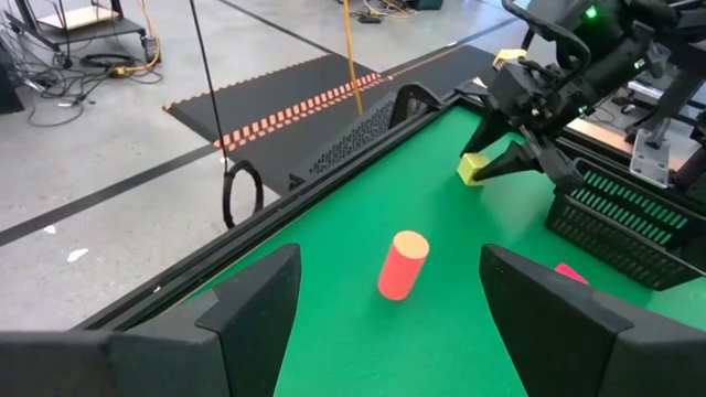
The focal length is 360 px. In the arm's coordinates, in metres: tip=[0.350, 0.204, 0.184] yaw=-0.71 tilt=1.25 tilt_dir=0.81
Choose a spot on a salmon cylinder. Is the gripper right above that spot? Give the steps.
Salmon cylinder: at (402, 265)
Going straight down, the gripper lands: below the image
Gap right in the image ≈ 0.048 m
Gap up in the image ≈ 0.119 m
Image right, in the arm's axes = (cos(yaw), sin(yaw)) = (cos(-0.71), sin(-0.71)) = (0.758, -0.652)
Image up, in the arm's axes = (-sin(yaw), cos(yaw)) = (0.652, 0.758)
Move = gap right × image right + gap up × image up = 0.048 × (0.758, -0.652) + 0.119 × (0.652, 0.758) = (0.114, 0.059) m
New position = tip + move = (0.350, 0.204) + (0.114, 0.059) = (0.464, 0.263) m
Distance to move = √(0.114² + 0.059²) = 0.128 m
Lined up (within 0.02 m)? 0.128 ≥ 0.02, so no
